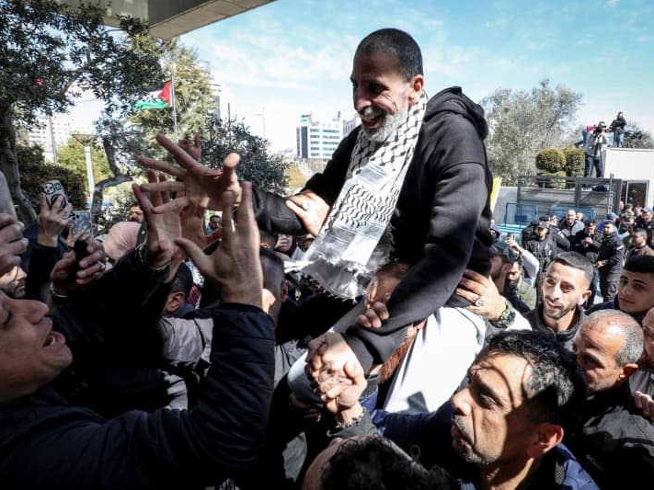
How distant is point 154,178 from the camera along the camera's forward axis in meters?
1.70

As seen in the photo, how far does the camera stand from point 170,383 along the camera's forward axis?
267cm

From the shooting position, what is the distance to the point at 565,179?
15.1 metres

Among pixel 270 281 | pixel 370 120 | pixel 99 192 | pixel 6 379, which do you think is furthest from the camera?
pixel 99 192

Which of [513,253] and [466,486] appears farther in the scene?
[513,253]

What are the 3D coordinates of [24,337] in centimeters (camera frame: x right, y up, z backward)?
(-90, -28, -126)

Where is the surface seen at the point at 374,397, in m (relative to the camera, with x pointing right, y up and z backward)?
(0.21, -0.69, -1.97)

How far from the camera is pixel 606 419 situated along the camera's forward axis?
219cm

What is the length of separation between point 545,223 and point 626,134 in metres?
21.1

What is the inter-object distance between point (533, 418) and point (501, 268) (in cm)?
238

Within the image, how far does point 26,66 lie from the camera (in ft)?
20.4

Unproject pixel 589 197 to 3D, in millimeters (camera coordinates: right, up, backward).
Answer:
(8972, 1640, -15294)

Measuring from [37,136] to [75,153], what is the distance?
15.2 m

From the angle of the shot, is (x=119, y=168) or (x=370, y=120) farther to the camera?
(x=119, y=168)

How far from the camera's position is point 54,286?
6.64ft

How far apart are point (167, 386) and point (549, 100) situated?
31269 millimetres

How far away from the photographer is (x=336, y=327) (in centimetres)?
180

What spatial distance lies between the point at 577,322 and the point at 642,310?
2.47 feet

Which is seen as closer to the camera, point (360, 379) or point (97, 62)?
point (360, 379)

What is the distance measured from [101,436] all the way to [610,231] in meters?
9.23

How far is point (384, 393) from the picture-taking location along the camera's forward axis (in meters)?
2.31

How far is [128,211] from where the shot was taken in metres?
9.56

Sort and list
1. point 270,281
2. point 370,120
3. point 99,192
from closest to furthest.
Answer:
point 370,120 < point 270,281 < point 99,192
